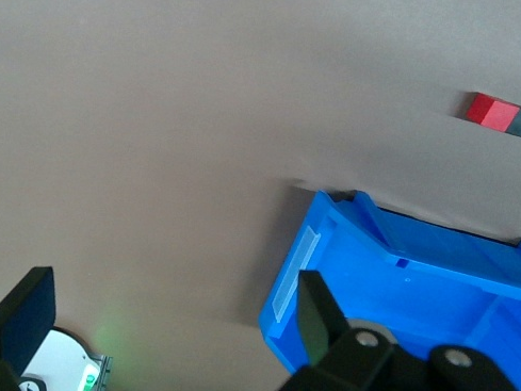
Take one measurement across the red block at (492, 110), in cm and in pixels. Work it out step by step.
Actual size ≈ 3.5 cm
Edges: (487, 127), (497, 99)
Size in the image = √((497 − 487)² + (127 − 99)²) = 30 px
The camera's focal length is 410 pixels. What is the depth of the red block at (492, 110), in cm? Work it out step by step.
Depth = focal length × actual size ÷ size in the image = 410 × 3.5 ÷ 30 = 47.8 cm
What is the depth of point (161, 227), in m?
0.600
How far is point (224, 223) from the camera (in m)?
0.594
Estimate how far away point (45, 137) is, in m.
0.560
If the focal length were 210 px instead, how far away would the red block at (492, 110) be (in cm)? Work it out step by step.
Depth = focal length × actual size ÷ size in the image = 210 × 3.5 ÷ 30 = 24.5 cm
